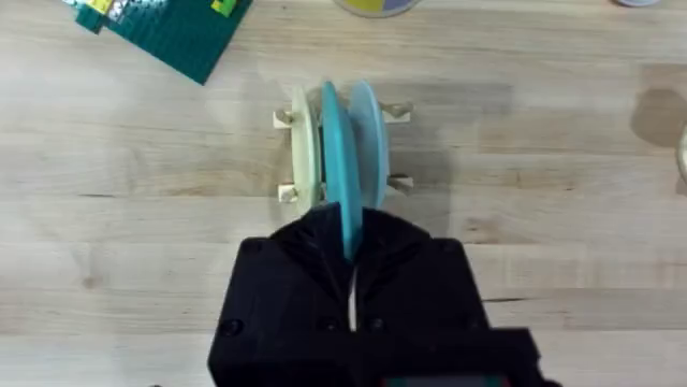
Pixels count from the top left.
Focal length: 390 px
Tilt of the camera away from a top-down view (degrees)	6
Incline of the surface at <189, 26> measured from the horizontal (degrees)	2
